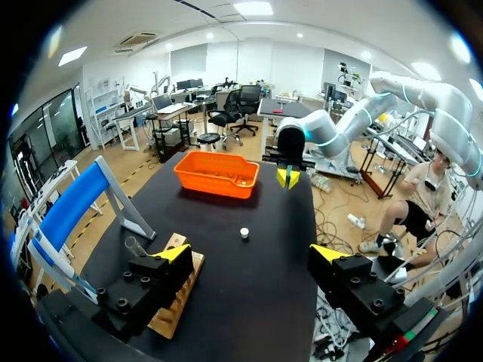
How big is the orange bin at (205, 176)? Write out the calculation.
True size ≈ 31.4 cm
Opposite edges: (176, 165), (256, 179)
Apparent size = √((256 - 176)² + (179 - 165)²) = 81 px
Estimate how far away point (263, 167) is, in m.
0.720
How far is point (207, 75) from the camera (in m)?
4.363
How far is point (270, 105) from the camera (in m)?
1.939
